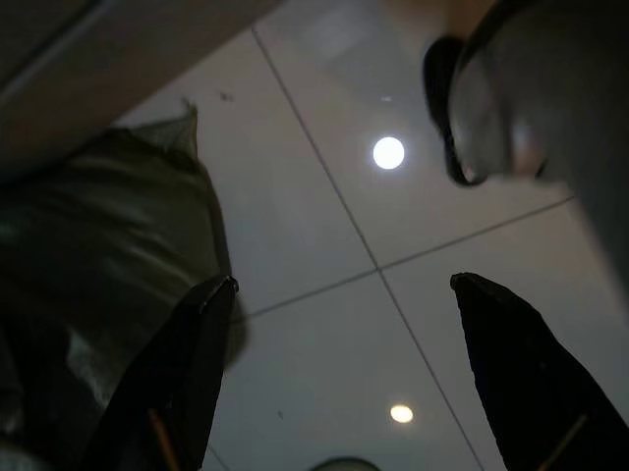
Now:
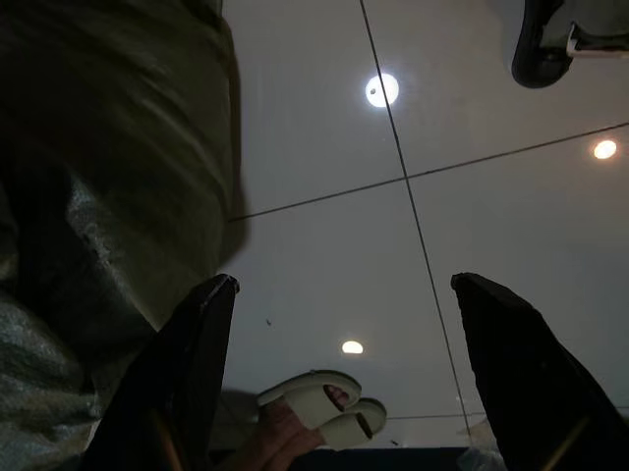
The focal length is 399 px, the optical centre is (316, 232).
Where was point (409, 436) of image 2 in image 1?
out of view
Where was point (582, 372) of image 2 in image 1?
on the gripper
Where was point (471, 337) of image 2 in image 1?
on the gripper
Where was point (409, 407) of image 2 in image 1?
out of view
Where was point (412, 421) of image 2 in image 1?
out of view
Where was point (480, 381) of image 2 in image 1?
on the gripper
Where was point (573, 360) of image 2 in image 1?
on the gripper
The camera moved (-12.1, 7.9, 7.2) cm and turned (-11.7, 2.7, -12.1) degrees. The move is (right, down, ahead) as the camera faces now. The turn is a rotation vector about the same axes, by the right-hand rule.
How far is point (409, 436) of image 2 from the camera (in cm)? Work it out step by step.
Same point in image 1: out of view, so can't triangulate
Estimated depth ~ 91.7 cm
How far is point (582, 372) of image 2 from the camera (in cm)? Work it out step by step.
Same point in image 1: it moves with the camera, so can't triangulate
Estimated depth ~ 7.2 cm
